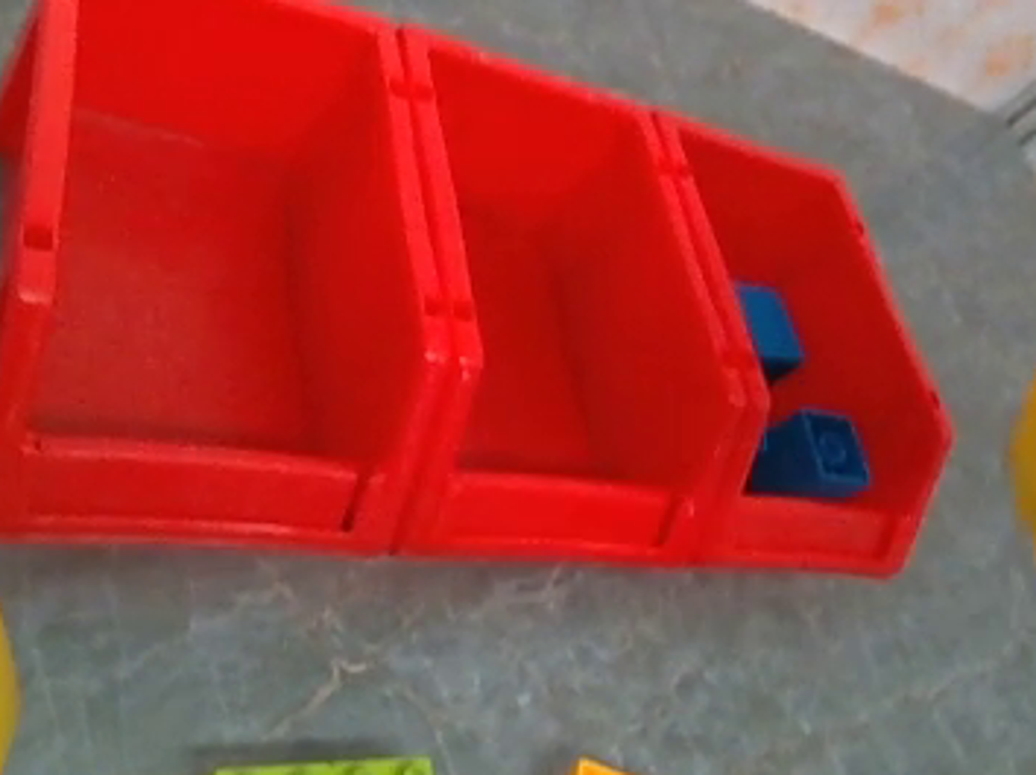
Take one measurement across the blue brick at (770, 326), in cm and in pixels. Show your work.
Physical size ≈ 4.2 cm
Edge pixels: (758, 287), (786, 373)
Apparent size = √((786 − 758)² + (373 − 287)²) = 90 px
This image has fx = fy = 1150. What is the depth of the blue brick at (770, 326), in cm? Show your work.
Depth = focal length × physical size / apparent size = 1150 × 4.2 / 90 = 53.7 cm
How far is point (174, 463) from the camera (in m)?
0.301
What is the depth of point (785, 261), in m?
0.552
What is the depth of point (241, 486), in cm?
31.4
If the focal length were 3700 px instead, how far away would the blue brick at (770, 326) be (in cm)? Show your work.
Depth = focal length × physical size / apparent size = 3700 × 4.2 / 90 = 172.7 cm
